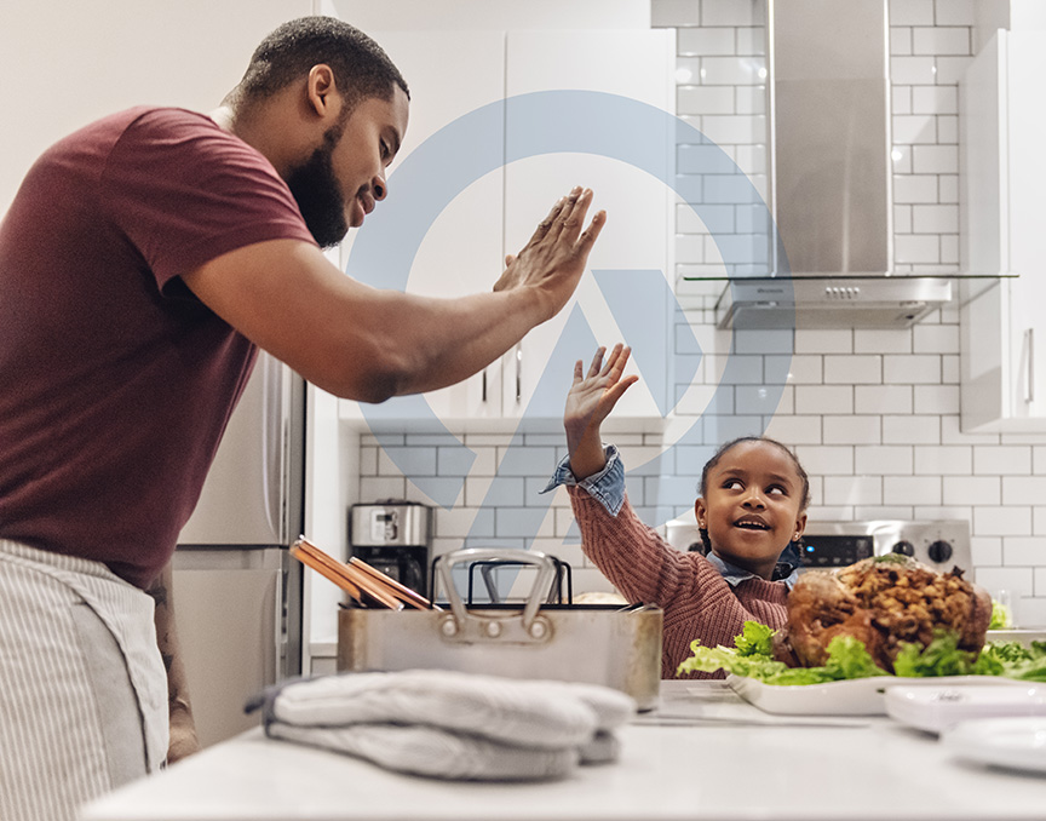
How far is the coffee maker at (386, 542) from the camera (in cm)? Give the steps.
Edge pixels: (417, 502), (418, 593)
Actual span ≈ 25.3 cm
Span in the image = √((418 − 417)² + (593 − 502)²) = 91 px
Focal length ≈ 1070 px
Distance from the camera = focal length × actual span / span in the image = 1070 × 25.3 / 91 = 297.5 cm
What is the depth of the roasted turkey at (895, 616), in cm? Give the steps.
Edge pixels: (786, 606), (991, 616)
Actual span ≈ 19.0 cm
Span in the image = √((991 − 786)² + (616 − 606)²) = 205 px
Distance from the camera = focal length × actual span / span in the image = 1070 × 19.0 / 205 = 99.2 cm
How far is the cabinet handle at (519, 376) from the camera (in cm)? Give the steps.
Edge pixels: (519, 344), (519, 403)
Actual span ≈ 15.5 cm
Span in the image = 403 − 344 = 59 px
Distance from the camera = focal length × actual span / span in the image = 1070 × 15.5 / 59 = 281.1 cm
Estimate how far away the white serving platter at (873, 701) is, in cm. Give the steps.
Edge pixels: (726, 683), (1030, 683)
Actual span ≈ 26.3 cm
Span in the image = 1030 − 726 = 304 px
Distance from the camera = focal length × actual span / span in the image = 1070 × 26.3 / 304 = 92.6 cm
